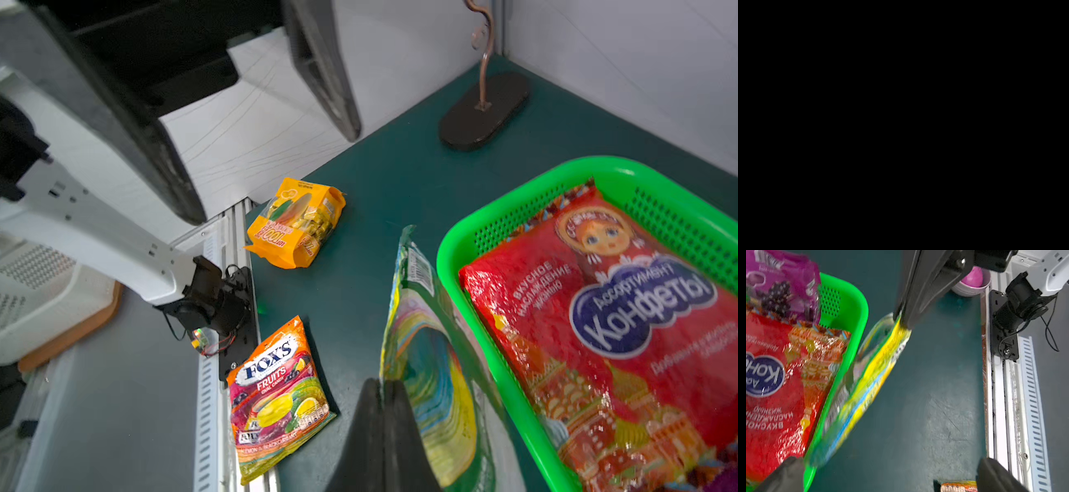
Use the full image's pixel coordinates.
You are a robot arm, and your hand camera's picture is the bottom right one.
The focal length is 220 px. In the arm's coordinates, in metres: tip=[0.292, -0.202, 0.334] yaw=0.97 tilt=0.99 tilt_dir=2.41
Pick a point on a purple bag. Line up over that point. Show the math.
Purple bag: pixel (774, 275)
Going straight down, the gripper lands at: (856, 474)
Gap right in the picture: about -0.160 m
Gap up in the picture: about 0.271 m
Picture right, in the arm's axes = (cos(yaw), sin(yaw)) = (cos(0.97), sin(0.97)) = (0.565, 0.825)
Picture up, in the arm's axes = (-sin(yaw), cos(yaw)) = (-0.825, 0.565)
Move = gap right * picture right + gap up * picture up = -0.160 * (0.565, 0.825) + 0.271 * (-0.825, 0.565) = (-0.314, 0.021) m
Target = tip + move = (0.292, -0.202) + (-0.314, 0.021) = (-0.022, -0.181) m
Distance to move = sqrt((-0.314)^2 + 0.021^2) = 0.315 m
Lined up before moving (within 0.02 m)? 0.315 >= 0.02, so no
